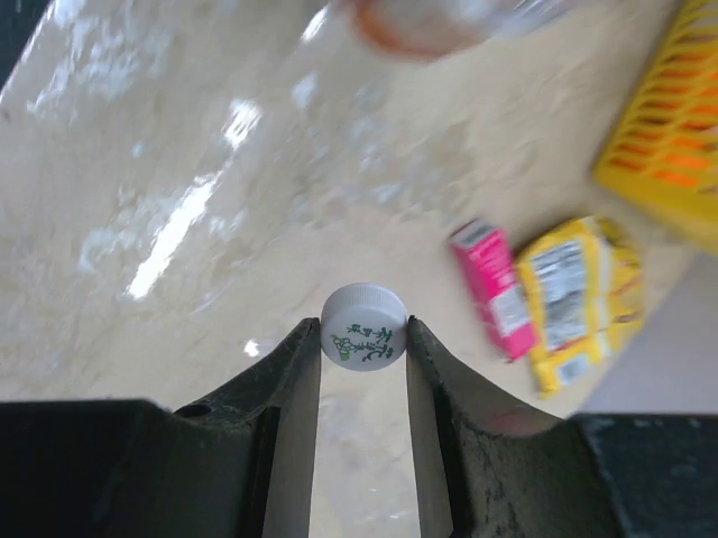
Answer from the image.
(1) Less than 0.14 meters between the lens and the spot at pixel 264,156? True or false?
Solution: false
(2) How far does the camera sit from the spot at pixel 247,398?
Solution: 0.082 meters
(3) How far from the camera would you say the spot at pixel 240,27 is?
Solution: 0.277 meters
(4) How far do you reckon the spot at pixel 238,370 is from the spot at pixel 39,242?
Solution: 0.171 meters
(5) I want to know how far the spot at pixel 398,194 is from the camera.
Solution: 0.370 meters
